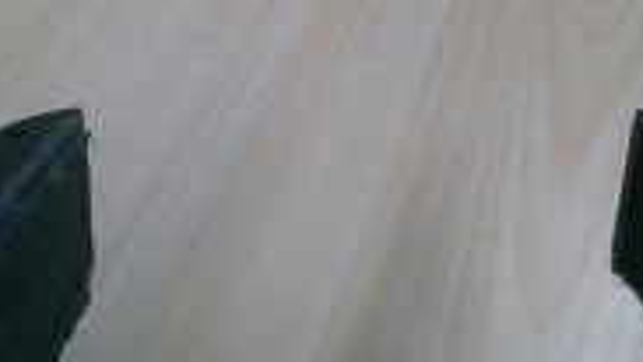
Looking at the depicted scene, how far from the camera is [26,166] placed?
0.078 metres

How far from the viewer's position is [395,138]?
16.9 cm

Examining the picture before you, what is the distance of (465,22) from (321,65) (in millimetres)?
41

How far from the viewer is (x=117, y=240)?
0.148 m

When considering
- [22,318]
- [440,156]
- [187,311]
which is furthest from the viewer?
[440,156]

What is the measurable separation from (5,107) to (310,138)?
6.6cm

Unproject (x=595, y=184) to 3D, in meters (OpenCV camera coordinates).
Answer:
(0.060, 0.000, 0.170)

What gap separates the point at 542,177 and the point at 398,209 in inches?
1.34

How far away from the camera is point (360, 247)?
0.154 m

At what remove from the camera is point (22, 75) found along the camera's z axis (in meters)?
0.164

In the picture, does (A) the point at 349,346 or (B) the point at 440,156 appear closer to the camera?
(A) the point at 349,346

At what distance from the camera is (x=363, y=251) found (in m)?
0.154

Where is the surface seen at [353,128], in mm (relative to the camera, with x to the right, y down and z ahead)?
(7, -12, 169)

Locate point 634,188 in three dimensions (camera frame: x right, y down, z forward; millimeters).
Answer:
(38, 1, 96)

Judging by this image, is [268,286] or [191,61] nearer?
[268,286]

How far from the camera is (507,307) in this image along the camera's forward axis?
15.2 cm

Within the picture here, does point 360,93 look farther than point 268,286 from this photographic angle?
Yes

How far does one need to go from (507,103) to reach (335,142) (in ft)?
0.141

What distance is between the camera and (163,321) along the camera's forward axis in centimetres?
14.1

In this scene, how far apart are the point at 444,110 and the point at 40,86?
0.298ft

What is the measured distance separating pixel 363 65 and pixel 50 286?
111 mm

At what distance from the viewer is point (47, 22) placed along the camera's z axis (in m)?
0.173

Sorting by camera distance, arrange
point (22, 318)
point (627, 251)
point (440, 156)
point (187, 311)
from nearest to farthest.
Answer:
point (22, 318) → point (627, 251) → point (187, 311) → point (440, 156)
